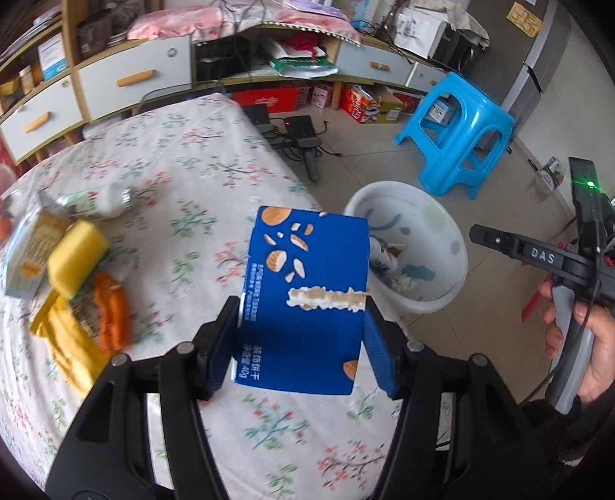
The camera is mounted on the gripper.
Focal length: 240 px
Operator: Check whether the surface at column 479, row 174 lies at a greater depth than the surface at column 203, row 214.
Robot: Yes
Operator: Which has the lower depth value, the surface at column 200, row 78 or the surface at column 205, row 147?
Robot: The surface at column 205, row 147
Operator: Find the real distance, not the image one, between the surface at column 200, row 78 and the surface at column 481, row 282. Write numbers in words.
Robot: One thousand one hundred eighty-four millimetres
